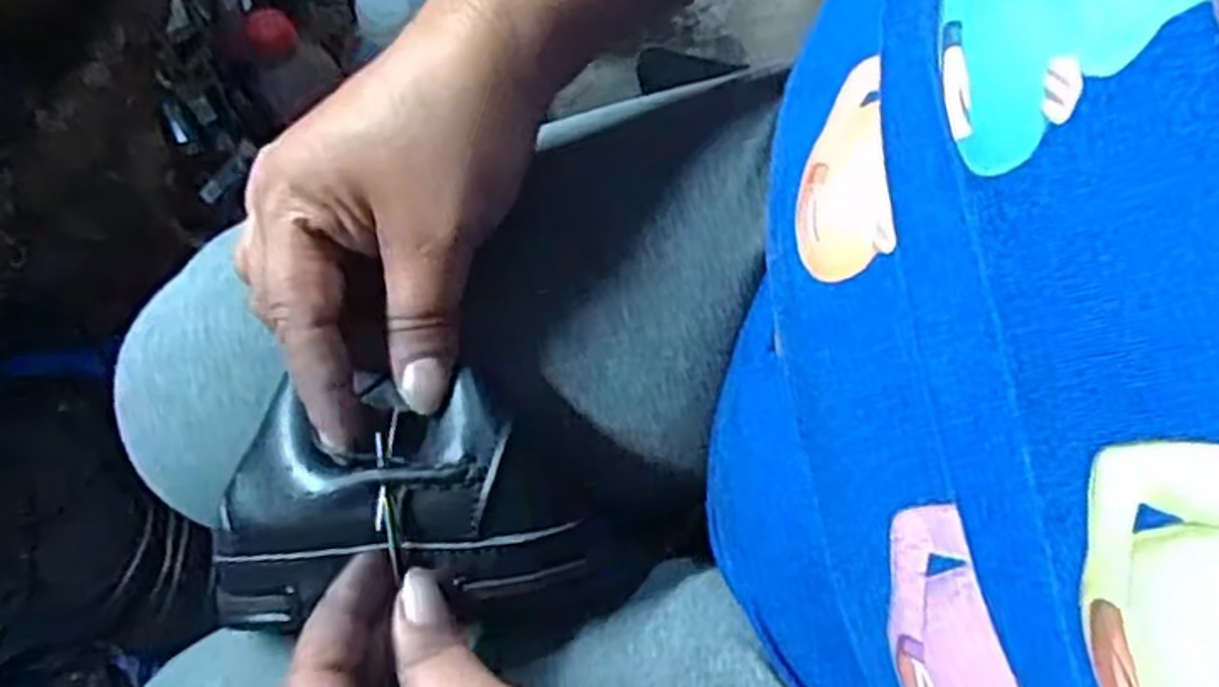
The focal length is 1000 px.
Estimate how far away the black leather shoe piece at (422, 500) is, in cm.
29.9
